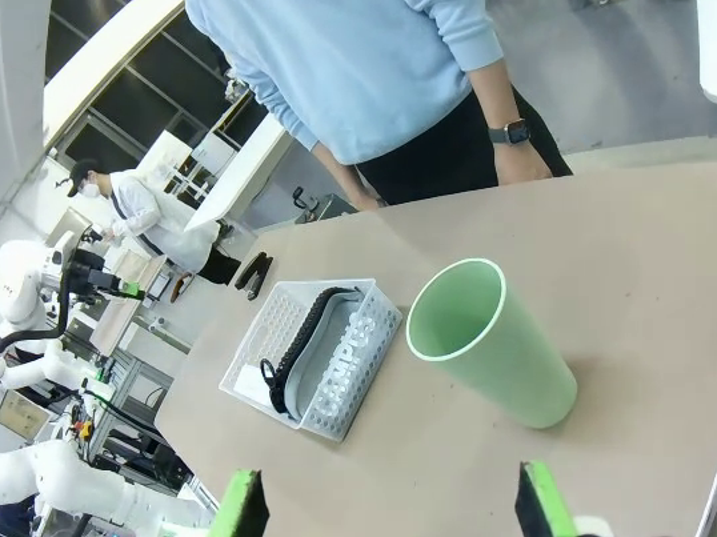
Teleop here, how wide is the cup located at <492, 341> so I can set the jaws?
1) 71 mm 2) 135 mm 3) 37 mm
1) 71 mm

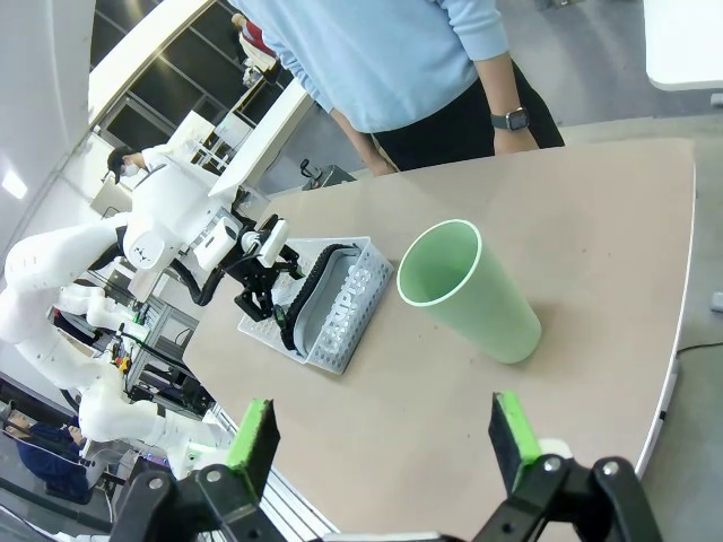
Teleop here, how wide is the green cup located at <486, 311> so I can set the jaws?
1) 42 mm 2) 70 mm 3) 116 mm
2) 70 mm

